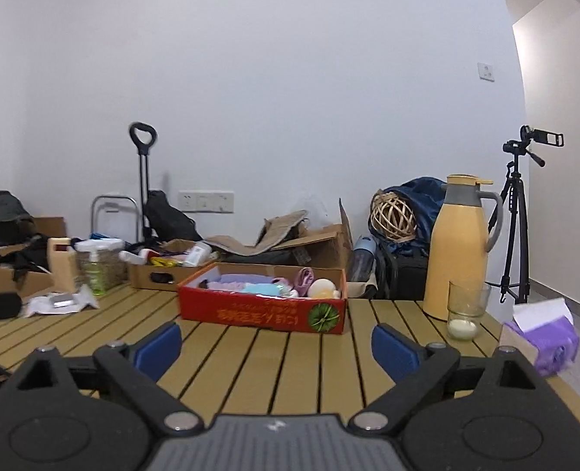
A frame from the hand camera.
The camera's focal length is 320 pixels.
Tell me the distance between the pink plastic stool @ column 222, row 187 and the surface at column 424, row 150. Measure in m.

no pink plastic stool in this image

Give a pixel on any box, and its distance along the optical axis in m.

column 262, row 315, 0.58 m

